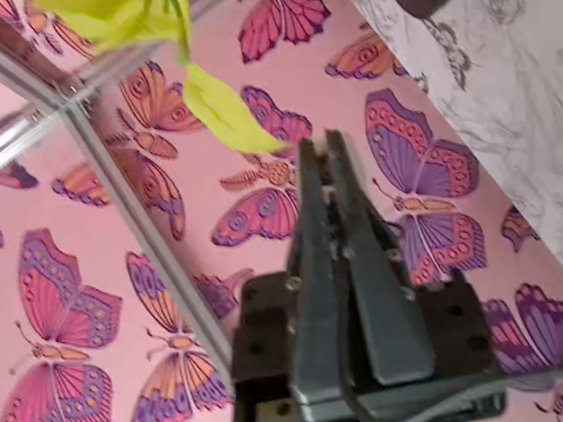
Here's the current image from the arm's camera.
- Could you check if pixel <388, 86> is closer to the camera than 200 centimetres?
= Yep
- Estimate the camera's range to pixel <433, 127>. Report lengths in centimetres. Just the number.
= 77.7
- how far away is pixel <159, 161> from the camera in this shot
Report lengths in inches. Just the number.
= 32.3
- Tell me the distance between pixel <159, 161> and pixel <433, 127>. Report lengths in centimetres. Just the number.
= 38.8
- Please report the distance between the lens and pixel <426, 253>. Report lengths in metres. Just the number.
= 0.756
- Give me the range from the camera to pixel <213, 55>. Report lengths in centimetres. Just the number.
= 83.3
